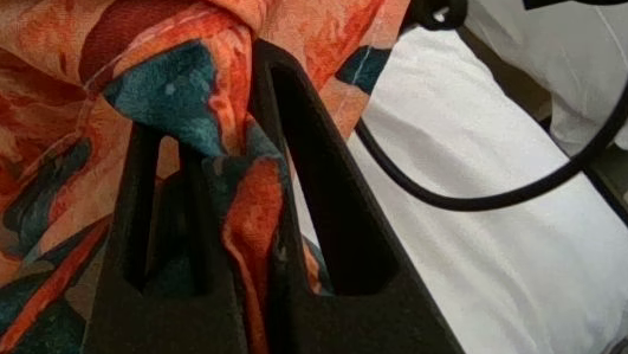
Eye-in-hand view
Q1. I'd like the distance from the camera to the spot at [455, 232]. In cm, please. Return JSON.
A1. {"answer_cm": 63.0}

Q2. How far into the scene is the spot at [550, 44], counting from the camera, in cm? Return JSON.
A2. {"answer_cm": 135.7}

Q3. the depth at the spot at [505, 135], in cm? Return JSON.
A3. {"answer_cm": 71.5}

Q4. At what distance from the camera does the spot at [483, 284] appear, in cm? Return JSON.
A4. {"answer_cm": 62.2}

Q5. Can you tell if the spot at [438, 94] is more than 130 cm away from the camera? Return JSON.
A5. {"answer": false}

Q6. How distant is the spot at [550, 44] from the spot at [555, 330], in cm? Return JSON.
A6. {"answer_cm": 80.8}

